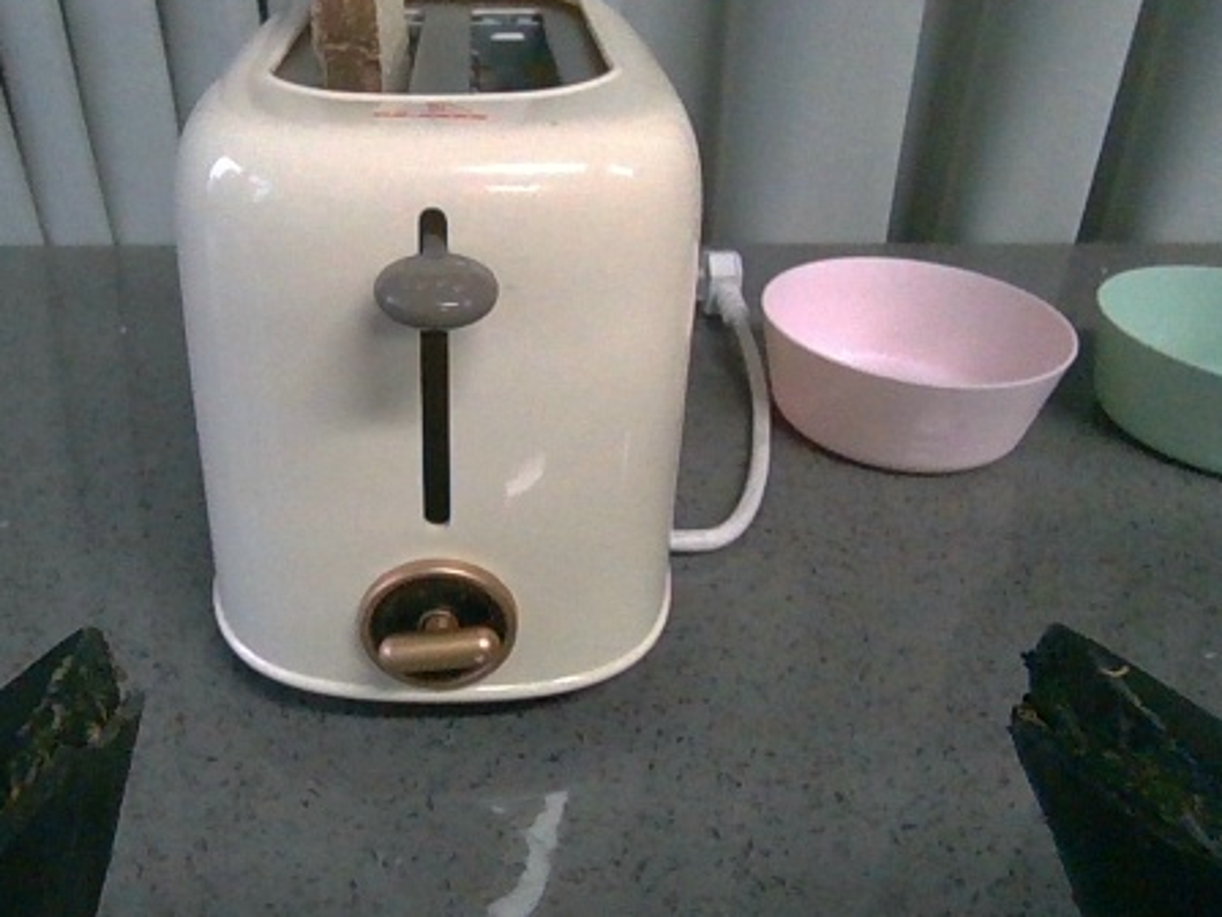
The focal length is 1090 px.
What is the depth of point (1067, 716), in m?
0.091
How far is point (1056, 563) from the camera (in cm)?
36.5
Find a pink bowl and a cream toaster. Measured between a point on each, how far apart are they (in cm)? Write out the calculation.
Pink bowl: pixel (953, 342), depth ~ 46.9 cm
Cream toaster: pixel (437, 277), depth ~ 20.8 cm
Gap across the image ~ 21.8 cm
Depth gap = 46.9 - 20.8 = 26.1 cm
Distance = sqrt(gap across the image**2 + depth gap**2) = sqrt(21.8**2 + 26.1**2) = 34.0 cm
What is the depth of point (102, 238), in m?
0.621
